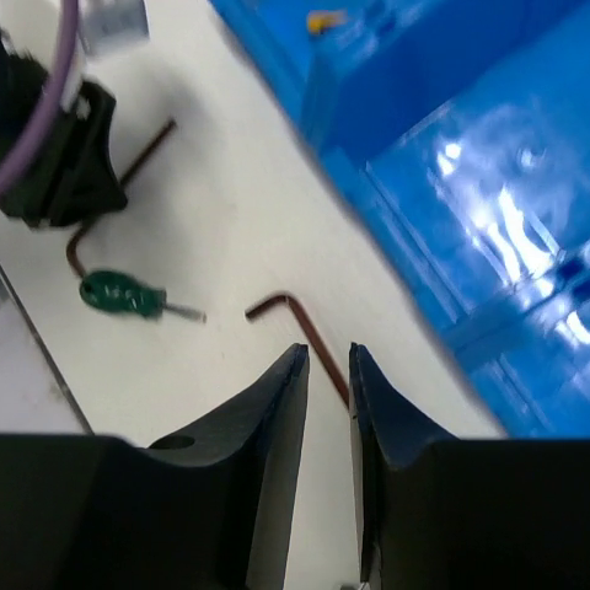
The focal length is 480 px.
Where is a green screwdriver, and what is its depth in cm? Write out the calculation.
Location: (111, 291)
Opposite edges: (80, 285), (203, 312)
Size in pixels = √((203 − 80)² + (312 − 285)²) = 126 px
Actual size ≈ 9.3 cm
Distance from the camera = focal length × actual size / size in pixels = 480 × 9.3 / 126 = 35.4 cm
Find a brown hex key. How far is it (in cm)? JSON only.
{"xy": [283, 298], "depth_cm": 35.0}
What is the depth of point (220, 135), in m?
0.368
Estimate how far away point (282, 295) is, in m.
0.351
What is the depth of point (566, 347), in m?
0.303
